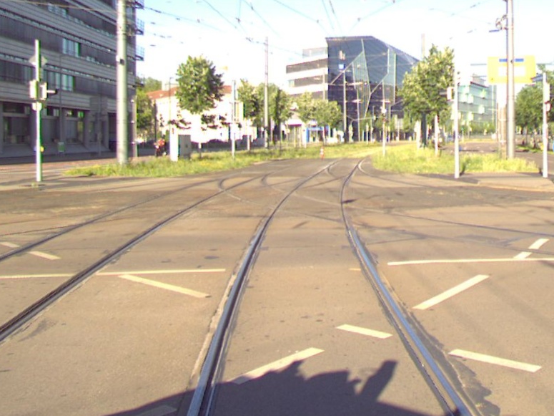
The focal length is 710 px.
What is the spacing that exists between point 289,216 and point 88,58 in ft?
203

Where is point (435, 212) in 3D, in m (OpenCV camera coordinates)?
(3.50, 0.10, 15.46)

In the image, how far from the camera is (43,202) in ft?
68.1

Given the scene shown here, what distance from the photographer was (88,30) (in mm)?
72031

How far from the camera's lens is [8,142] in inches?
2352

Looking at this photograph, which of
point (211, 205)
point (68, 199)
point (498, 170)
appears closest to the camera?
point (211, 205)

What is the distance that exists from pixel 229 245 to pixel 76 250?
2190 mm

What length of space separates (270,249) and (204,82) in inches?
1221

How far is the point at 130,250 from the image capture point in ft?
35.8

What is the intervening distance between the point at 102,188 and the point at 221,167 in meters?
16.7

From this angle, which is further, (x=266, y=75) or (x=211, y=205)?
(x=266, y=75)

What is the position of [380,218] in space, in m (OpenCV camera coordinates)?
(2.13, 0.21, 14.46)

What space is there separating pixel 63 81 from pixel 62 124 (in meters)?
3.99

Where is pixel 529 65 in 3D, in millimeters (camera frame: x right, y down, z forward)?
(19548, -10620, 52675)

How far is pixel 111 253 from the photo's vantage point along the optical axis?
35.0 ft

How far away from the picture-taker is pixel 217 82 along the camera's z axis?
1620 inches

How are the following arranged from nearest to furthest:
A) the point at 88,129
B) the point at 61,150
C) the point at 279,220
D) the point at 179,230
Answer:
the point at 179,230 < the point at 279,220 < the point at 61,150 < the point at 88,129

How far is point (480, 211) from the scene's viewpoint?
15612 mm

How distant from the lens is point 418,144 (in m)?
61.5

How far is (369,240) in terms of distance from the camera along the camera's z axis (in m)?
11.1

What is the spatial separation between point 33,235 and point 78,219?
2.54 m

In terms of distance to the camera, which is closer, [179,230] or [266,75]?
[179,230]

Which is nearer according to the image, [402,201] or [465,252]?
[465,252]
